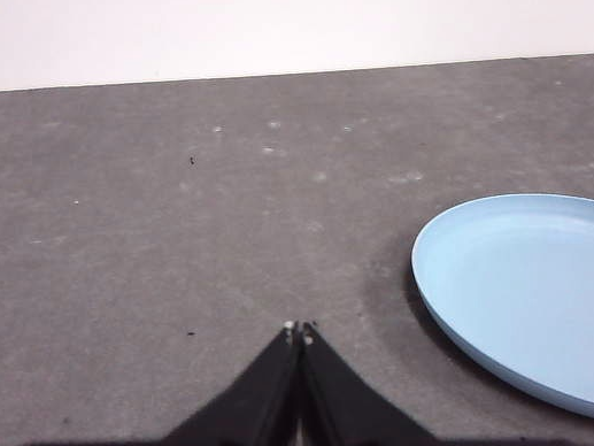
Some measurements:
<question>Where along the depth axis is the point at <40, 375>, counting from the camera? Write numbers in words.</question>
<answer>eleven inches</answer>
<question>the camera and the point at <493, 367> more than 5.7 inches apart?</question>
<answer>yes</answer>
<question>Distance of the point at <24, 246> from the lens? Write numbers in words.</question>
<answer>fifteen inches</answer>
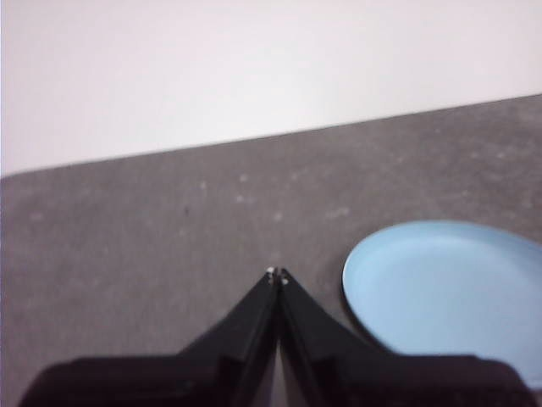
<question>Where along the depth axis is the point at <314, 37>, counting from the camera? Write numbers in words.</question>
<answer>twenty-nine inches</answer>
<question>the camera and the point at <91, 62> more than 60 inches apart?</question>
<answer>no</answer>
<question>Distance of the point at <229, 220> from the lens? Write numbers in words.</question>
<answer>twenty inches</answer>
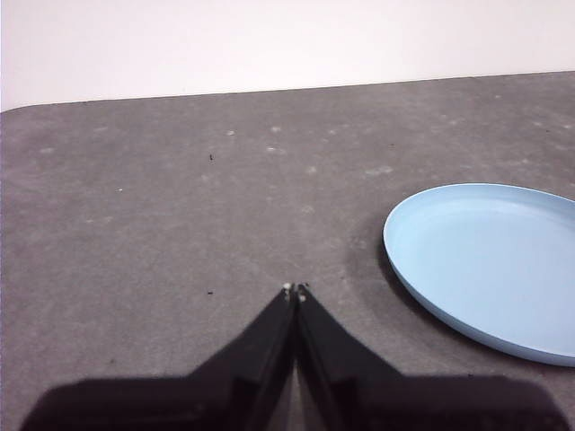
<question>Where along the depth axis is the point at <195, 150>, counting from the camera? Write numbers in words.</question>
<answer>twenty-one inches</answer>
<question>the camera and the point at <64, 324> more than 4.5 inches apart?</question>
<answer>yes</answer>
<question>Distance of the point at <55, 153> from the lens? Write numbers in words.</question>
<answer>twenty inches</answer>
